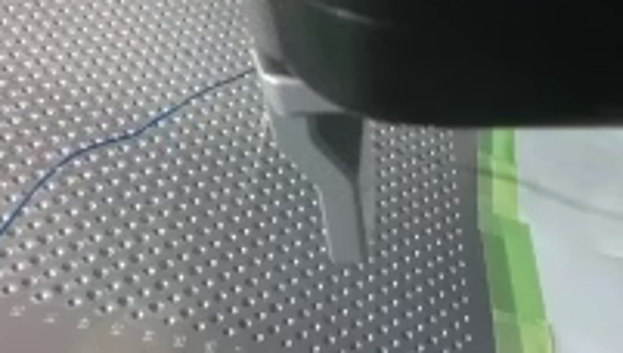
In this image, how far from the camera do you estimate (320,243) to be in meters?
0.755

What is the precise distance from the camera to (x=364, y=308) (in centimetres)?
71.6

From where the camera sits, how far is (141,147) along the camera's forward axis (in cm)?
78.2

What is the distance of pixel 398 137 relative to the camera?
893 millimetres

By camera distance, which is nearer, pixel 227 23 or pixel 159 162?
pixel 159 162

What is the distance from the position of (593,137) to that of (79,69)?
0.527 metres

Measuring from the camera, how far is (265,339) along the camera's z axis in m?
0.658

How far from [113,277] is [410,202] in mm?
275

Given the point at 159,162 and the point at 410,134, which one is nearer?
the point at 159,162

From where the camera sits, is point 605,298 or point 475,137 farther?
point 475,137

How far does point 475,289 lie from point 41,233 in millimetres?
331

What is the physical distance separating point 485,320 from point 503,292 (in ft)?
0.138

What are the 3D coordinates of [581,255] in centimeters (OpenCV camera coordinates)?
(24.5, 7.2, 83.6)

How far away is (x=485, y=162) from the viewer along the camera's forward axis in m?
0.904

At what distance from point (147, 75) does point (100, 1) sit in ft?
0.364

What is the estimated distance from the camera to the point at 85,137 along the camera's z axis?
77.2 centimetres

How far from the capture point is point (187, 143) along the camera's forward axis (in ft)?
2.628

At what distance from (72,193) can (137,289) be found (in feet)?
0.344

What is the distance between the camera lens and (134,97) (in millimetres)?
826

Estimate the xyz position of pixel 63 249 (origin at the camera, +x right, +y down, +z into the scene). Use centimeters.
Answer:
(-16.5, 5.0, 67.1)

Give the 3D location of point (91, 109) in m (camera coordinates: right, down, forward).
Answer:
(-0.174, -0.053, 0.799)
